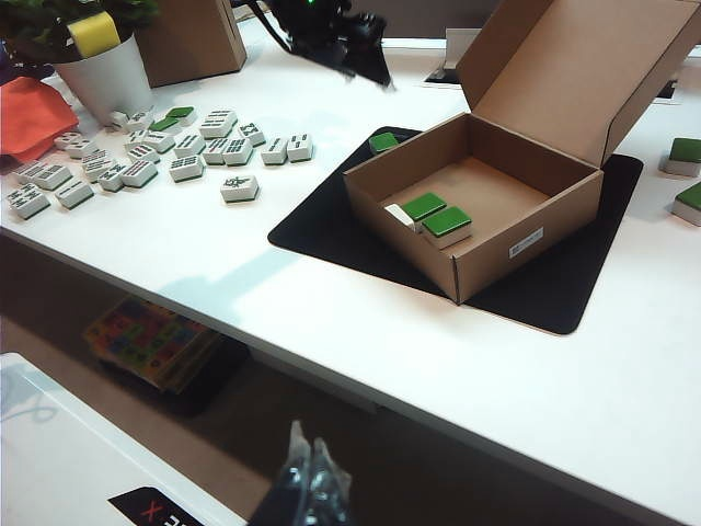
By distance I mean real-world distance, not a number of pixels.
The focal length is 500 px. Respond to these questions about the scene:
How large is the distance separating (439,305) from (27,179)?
729 millimetres

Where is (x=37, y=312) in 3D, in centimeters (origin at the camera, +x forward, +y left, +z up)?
(186.5, 118.9, -19.2)

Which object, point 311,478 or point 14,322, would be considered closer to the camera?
point 311,478

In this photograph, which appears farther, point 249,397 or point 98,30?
point 249,397

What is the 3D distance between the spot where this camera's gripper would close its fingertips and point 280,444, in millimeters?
1270

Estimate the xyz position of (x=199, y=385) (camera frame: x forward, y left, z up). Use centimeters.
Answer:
(137.4, 43.2, -34.0)

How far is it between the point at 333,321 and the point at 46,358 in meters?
1.582

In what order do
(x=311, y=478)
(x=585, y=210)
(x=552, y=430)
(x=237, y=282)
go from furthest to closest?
(x=237, y=282) → (x=585, y=210) → (x=552, y=430) → (x=311, y=478)

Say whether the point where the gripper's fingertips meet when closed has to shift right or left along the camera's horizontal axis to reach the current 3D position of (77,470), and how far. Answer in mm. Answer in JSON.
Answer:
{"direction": "left", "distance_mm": 219}

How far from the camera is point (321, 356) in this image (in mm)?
464

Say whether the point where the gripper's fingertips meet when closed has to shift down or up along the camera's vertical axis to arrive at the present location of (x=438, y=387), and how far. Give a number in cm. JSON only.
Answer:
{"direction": "down", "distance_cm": 6.8}

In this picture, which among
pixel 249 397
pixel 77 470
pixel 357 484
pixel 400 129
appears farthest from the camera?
pixel 249 397

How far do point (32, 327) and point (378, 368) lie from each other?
1824 millimetres

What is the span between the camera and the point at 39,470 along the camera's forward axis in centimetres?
41.5

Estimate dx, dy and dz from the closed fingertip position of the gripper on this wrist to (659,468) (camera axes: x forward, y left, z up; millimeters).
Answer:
(244, -215, -104)

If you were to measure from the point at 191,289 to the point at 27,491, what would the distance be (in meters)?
0.240

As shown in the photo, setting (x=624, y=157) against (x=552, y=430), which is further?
(x=624, y=157)

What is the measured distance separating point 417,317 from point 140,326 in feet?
3.784

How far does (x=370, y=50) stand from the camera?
52.4cm

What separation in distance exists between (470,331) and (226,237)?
33.8 cm

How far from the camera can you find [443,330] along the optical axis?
459mm

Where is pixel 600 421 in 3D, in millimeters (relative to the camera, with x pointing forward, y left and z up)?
(371, -181, -118)

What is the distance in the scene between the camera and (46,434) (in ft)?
1.450

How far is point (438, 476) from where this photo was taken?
114.7cm

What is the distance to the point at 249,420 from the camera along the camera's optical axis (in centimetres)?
134.7

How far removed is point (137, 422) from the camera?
1411mm

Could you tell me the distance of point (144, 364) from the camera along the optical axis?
130.3 cm
